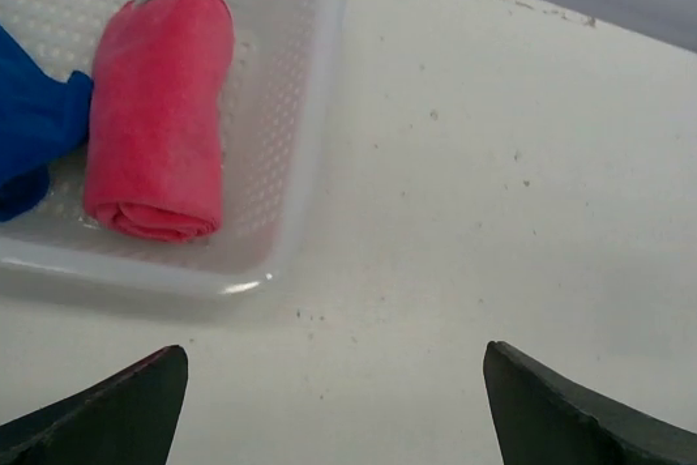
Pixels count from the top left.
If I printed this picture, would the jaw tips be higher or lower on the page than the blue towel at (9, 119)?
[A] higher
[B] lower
B
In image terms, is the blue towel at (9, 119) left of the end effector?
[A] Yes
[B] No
A
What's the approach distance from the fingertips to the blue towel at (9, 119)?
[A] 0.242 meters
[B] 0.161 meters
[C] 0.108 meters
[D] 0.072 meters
B
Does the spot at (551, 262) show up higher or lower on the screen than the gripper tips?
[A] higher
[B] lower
A
